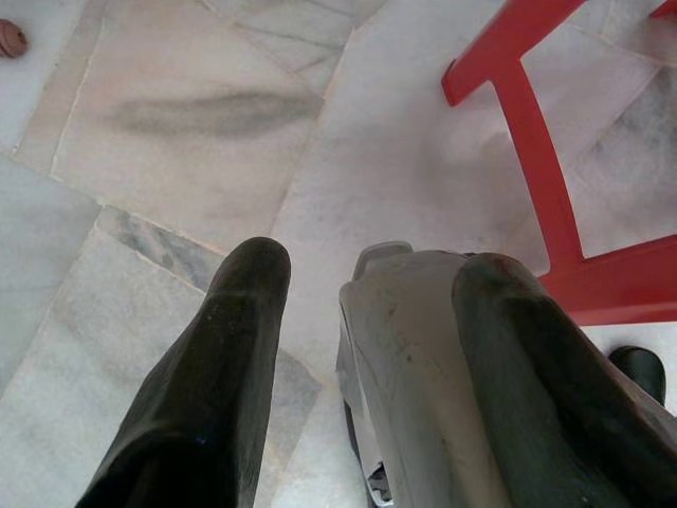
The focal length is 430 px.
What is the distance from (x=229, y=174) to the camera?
537 mm

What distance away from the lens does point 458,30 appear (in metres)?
0.556

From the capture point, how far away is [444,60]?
552mm

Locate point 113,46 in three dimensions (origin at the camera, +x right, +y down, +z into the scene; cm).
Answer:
(-29.2, -26.7, 55.1)

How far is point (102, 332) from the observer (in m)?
0.520

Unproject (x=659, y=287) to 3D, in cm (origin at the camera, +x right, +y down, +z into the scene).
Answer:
(22.4, 2.3, 30.3)

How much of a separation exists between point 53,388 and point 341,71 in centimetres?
52.3

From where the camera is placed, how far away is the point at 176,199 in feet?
1.751

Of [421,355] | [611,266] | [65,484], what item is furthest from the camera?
[65,484]

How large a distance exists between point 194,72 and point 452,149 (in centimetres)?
34.2

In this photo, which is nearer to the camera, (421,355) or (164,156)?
(421,355)

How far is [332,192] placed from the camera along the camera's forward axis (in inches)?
21.06

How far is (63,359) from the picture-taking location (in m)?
0.516

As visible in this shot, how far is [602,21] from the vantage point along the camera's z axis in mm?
563

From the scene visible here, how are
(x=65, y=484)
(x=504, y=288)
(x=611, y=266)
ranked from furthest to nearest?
(x=65, y=484) > (x=611, y=266) > (x=504, y=288)

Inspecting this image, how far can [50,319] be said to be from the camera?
0.519m

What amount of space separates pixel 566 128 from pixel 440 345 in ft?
1.798

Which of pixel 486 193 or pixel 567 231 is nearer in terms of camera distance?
pixel 567 231

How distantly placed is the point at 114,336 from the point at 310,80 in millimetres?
397

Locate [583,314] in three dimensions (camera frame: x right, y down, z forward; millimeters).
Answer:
(220, 55, 392)

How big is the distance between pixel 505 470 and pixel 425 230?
470 millimetres

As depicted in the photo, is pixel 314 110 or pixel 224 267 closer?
pixel 224 267

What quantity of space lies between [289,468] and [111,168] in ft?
1.389
